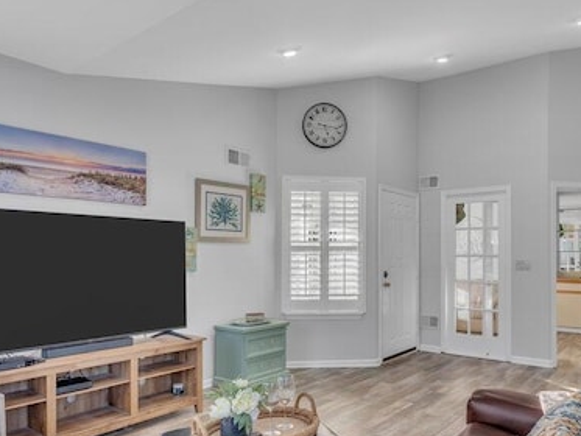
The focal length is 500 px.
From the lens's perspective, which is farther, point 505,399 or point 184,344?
point 184,344

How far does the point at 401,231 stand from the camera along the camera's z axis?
18.7 feet

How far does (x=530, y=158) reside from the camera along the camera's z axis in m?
5.23

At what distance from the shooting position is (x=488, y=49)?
4.87 m

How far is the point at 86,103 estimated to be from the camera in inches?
151

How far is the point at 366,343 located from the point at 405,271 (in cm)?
104

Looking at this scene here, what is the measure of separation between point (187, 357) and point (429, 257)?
3.33 m

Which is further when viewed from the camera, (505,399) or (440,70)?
(440,70)

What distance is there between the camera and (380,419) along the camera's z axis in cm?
356

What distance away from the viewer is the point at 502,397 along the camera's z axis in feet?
7.46

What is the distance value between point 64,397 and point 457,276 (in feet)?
14.0

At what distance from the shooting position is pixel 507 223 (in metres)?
5.37

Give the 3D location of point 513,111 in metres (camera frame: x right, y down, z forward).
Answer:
(2.41, -1.14, 5.37)

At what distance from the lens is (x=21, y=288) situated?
3.05m

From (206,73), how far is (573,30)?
3304 mm

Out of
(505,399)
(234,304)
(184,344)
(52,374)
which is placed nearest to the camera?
(505,399)

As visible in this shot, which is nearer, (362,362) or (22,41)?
(22,41)

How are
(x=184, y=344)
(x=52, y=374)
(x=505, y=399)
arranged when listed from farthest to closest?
(x=184, y=344)
(x=52, y=374)
(x=505, y=399)

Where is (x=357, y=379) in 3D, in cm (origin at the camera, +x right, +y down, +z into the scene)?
(65, 155, 467)

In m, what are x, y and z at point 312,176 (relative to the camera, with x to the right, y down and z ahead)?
(0.24, -0.42, 5.29)

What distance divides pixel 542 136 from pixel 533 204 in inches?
28.2

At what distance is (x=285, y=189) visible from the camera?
5268 mm

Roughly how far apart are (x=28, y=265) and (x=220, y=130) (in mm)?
2206
